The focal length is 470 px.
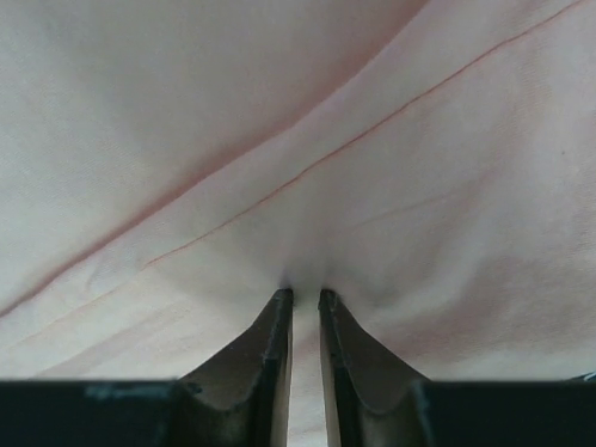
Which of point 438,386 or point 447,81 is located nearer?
point 438,386

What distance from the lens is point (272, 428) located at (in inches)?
3.20

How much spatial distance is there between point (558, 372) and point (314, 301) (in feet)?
0.267

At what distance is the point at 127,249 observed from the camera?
0.153 metres

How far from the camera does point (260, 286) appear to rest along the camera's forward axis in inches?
5.91

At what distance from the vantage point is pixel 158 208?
0.466ft

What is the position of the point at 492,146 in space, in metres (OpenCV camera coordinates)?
(0.047, -0.019, 0.113)

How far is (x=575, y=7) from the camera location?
3.76 inches

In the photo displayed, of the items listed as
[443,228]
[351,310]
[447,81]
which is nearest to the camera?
[447,81]

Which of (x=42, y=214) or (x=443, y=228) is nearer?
(x=443, y=228)

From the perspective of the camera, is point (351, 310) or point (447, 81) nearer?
point (447, 81)

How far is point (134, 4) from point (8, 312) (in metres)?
0.133

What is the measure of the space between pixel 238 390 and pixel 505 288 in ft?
0.304

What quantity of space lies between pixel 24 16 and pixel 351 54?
0.266 feet

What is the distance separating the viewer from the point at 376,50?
10.7 cm

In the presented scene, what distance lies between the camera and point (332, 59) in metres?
0.110

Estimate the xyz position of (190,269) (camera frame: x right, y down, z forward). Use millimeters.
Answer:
(-35, 15, 152)

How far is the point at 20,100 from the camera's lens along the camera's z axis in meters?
0.131

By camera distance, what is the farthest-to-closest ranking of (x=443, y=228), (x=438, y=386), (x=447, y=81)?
(x=443, y=228), (x=447, y=81), (x=438, y=386)

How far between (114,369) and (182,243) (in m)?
0.078

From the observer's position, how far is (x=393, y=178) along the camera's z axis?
12.1 centimetres

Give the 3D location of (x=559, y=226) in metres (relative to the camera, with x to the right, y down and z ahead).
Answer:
(0.069, 0.001, 0.120)

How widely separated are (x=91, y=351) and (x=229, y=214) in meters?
0.094
